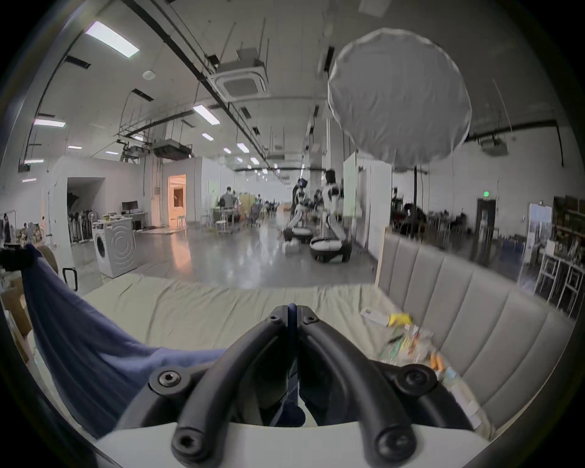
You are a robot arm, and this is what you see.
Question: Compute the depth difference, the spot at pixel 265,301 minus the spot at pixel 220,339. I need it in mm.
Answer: The spot at pixel 265,301 sits 313 millimetres further back.

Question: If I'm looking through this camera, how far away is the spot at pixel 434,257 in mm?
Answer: 537 millimetres.

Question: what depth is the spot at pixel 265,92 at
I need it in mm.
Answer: Roughly 2691 millimetres.

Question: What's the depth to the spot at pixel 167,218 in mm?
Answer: Depth: 6267 millimetres.

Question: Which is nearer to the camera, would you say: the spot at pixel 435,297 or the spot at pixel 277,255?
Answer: That would be the spot at pixel 435,297.

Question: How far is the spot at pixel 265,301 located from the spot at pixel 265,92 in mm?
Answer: approx 3696 millimetres

